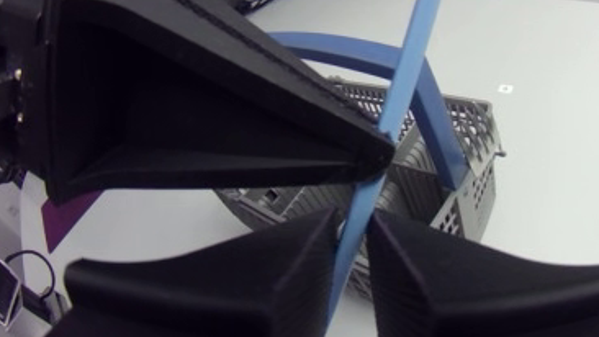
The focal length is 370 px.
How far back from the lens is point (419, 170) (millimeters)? 258mm
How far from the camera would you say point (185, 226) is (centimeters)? 49.7cm
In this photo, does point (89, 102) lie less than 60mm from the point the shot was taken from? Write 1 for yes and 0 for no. 0
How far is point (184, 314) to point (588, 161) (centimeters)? 38.4cm
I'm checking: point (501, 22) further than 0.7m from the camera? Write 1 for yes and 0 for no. 0
